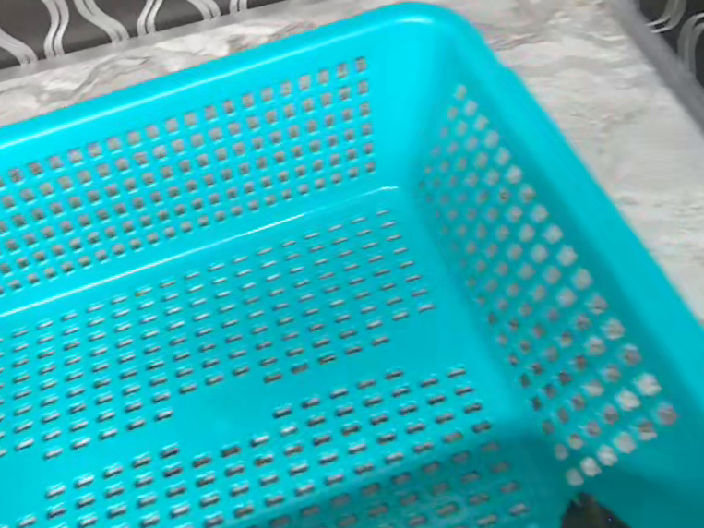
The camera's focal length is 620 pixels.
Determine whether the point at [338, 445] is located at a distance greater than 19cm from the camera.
yes
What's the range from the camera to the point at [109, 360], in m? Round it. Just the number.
0.34
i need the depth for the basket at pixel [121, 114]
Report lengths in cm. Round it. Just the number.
29
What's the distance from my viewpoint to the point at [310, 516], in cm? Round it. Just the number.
31
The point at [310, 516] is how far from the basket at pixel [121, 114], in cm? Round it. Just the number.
20
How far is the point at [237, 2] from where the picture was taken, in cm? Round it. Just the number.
51
